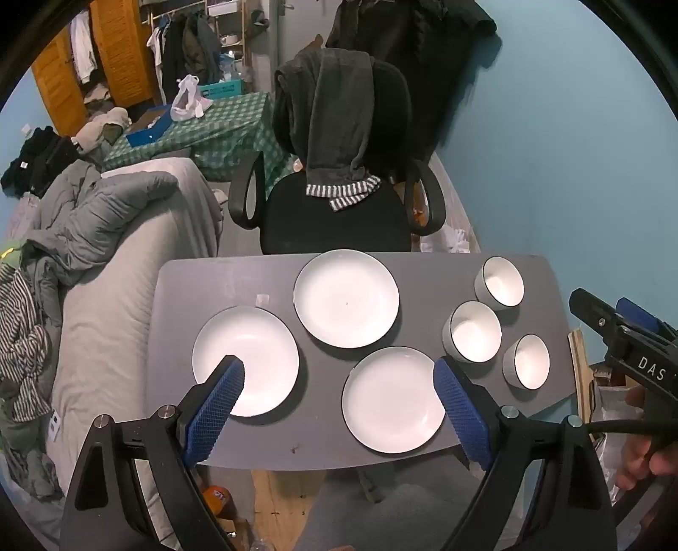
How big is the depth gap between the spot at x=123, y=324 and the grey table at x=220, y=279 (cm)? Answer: approx. 16.0 cm
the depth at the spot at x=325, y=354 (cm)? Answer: approx. 39.4 cm
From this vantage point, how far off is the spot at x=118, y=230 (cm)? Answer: approx. 65.4 cm
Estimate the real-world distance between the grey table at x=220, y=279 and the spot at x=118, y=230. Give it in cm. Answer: approx. 63.4 cm
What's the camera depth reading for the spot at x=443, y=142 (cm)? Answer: approx. 95.8 cm
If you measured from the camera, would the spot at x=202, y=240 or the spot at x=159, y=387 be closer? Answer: the spot at x=159, y=387
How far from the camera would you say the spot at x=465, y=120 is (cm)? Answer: approx. 77.1 cm
